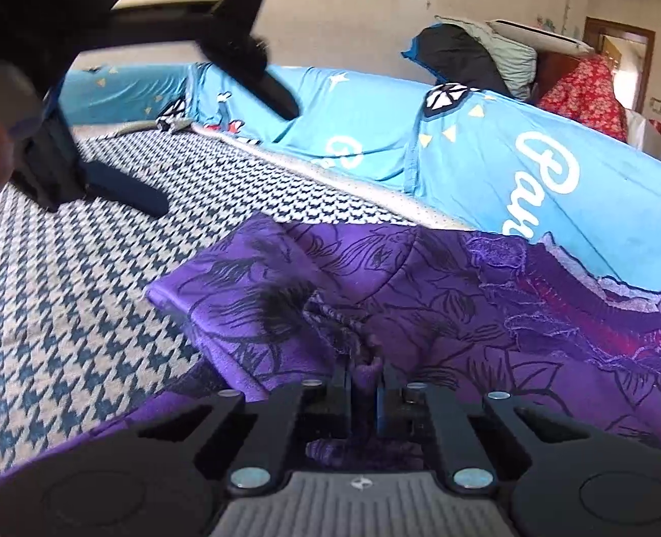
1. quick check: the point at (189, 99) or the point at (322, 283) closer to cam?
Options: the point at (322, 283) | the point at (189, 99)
the point at (322, 283)
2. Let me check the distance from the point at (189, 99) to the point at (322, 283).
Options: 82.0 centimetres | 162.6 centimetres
82.0 centimetres
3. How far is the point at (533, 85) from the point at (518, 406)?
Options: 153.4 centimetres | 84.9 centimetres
153.4 centimetres
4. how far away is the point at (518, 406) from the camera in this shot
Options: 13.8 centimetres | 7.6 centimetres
7.6 centimetres
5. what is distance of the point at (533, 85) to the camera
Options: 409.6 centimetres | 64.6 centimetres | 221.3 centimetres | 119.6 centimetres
119.6 centimetres
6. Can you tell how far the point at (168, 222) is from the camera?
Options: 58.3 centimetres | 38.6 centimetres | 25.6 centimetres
38.6 centimetres
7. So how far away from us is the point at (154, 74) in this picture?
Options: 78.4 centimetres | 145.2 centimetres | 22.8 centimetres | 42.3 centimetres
78.4 centimetres
